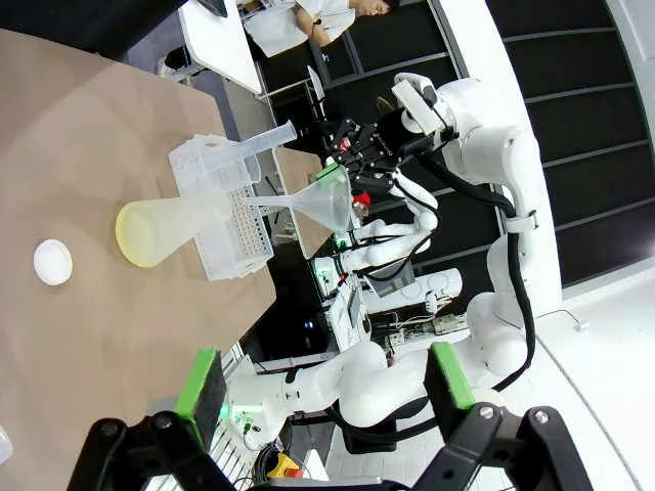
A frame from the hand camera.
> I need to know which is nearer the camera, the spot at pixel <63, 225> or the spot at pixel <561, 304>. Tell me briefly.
Pretty sure it's the spot at pixel <63, 225>.
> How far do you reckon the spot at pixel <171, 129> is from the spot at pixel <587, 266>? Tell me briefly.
They're about 507 cm apart.
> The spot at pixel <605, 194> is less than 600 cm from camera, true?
Yes.
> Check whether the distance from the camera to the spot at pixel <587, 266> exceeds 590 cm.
No.
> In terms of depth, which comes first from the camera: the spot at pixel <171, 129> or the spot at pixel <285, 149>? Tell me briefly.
The spot at pixel <171, 129> is nearer the lens.
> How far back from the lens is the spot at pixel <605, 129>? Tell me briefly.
Depth: 362 cm.
